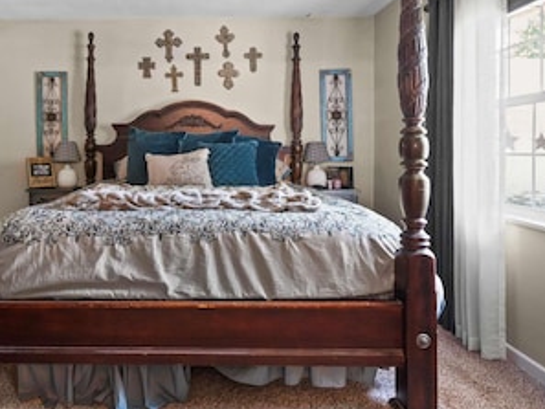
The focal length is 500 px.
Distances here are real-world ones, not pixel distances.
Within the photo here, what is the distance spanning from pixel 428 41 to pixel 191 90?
208cm

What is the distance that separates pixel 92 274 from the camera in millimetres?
1986

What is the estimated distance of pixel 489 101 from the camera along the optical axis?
2.79 metres

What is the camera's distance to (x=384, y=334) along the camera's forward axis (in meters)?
2.18

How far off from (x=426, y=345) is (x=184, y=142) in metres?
2.52

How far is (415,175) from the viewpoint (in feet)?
6.98

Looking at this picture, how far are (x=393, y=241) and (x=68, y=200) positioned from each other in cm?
169

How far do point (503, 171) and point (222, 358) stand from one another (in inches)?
69.4

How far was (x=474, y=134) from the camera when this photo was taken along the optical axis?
2.91 m

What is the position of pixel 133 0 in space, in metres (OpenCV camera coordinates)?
(-1.14, -1.66, 3.77)

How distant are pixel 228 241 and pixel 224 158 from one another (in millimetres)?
1818

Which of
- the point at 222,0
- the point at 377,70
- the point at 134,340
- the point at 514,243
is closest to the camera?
the point at 134,340

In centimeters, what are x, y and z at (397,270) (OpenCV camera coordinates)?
(49, 26, 220)

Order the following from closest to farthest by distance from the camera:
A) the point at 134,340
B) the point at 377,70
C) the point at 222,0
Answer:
1. the point at 134,340
2. the point at 222,0
3. the point at 377,70

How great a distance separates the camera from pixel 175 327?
2036 millimetres

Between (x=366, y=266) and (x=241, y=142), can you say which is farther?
(x=241, y=142)

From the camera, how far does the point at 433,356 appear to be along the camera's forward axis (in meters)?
2.19

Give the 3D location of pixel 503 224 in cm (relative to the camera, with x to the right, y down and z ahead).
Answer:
(117, 8, 285)

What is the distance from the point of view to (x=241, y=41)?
177 inches

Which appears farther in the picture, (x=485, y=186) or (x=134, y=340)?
(x=485, y=186)

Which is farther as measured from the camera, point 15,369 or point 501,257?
point 501,257

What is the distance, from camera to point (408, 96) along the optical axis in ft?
7.00

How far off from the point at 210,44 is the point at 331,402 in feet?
10.7
